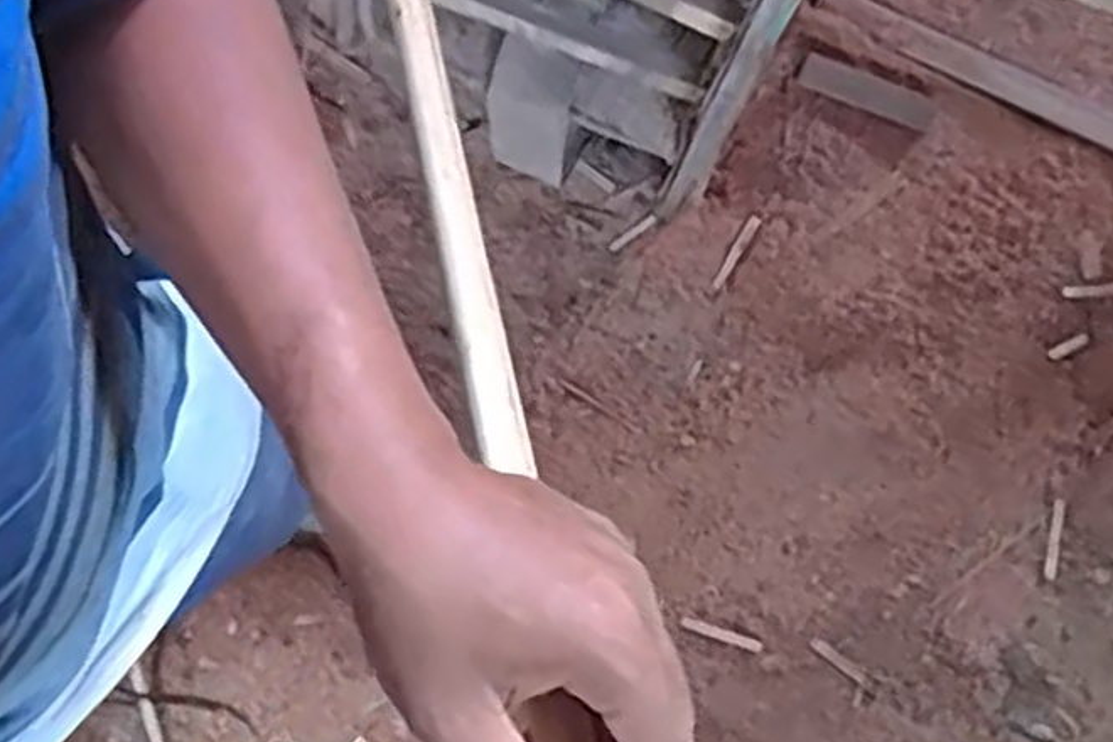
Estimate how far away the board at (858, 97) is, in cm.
157.9
